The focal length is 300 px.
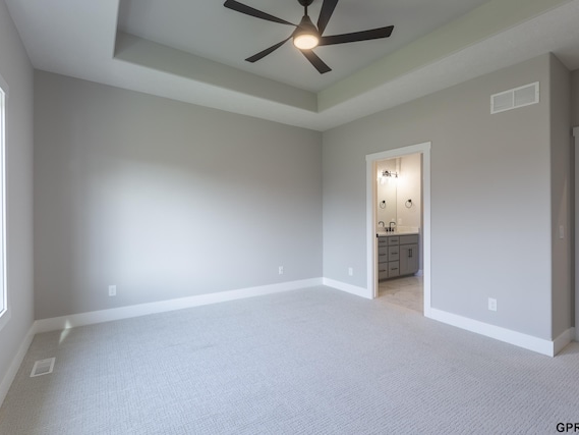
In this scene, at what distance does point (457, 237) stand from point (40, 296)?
4518 mm

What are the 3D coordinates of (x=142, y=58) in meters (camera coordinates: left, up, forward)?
(1.46, 1.58, 2.98)

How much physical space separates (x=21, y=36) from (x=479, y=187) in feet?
14.6

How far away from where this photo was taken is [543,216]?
272cm

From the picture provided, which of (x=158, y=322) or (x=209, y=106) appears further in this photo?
(x=209, y=106)

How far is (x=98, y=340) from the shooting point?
2.92 metres

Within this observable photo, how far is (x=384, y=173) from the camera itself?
6.52 metres

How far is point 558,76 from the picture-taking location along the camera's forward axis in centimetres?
278

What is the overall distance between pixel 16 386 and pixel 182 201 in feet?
7.70

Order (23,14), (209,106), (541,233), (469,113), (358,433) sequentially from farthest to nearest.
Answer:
(209,106) → (469,113) → (541,233) → (23,14) → (358,433)

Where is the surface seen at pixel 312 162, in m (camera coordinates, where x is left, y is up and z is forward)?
(-0.40, 0.95, 5.21)

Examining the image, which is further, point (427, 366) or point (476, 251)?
point (476, 251)

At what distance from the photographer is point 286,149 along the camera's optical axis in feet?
16.1

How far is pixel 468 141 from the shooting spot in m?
3.25

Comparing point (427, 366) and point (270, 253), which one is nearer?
point (427, 366)

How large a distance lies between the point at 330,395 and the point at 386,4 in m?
3.05

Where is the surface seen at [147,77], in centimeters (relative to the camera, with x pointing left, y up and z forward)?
(154, 151, 324)

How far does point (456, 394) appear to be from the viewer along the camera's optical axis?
209 centimetres

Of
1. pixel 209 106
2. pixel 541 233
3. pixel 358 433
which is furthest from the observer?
pixel 209 106

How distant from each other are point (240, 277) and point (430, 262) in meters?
2.56

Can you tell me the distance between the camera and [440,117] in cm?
350

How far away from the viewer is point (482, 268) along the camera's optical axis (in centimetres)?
315

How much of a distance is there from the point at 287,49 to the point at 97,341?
350 centimetres
